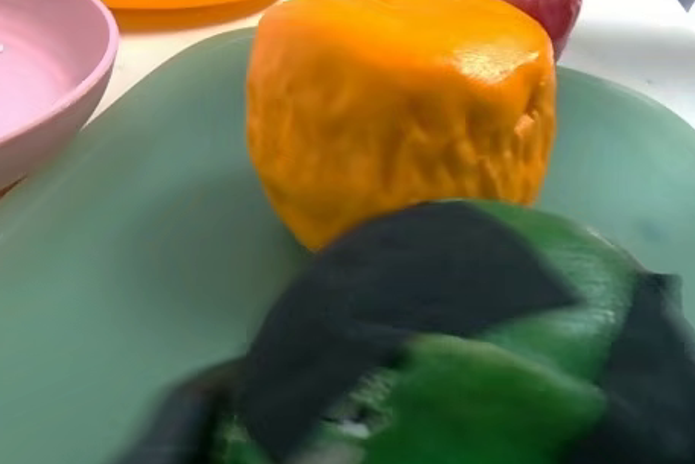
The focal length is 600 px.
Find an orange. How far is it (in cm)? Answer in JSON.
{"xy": [400, 93], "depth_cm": 10.4}
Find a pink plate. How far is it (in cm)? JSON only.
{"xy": [12, 44], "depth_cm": 20.4}
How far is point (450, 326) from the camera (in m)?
0.061
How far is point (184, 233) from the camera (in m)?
0.147
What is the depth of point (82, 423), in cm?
10.4
